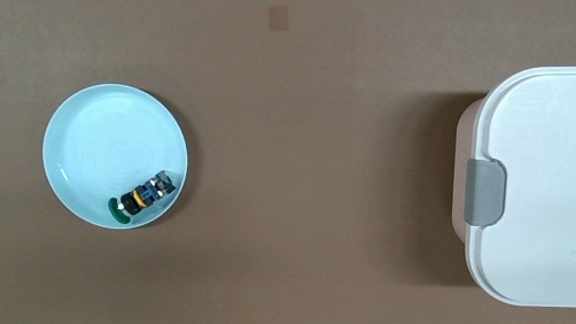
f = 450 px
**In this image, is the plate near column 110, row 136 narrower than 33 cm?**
yep

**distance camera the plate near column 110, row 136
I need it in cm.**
57.7

